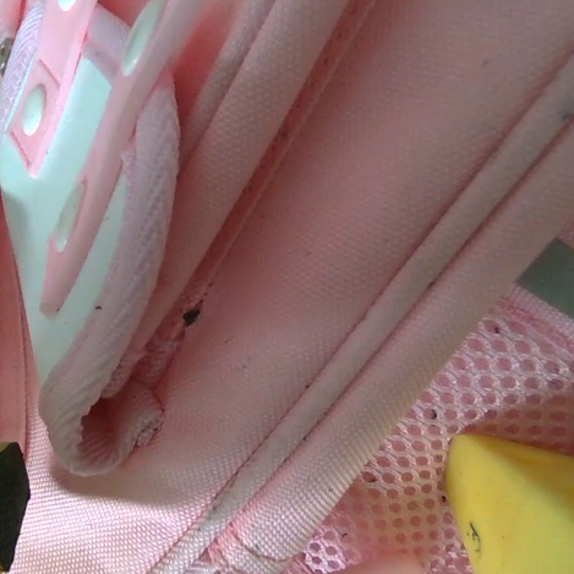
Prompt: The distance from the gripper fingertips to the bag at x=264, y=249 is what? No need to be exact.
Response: The gap is 0.04 meters.

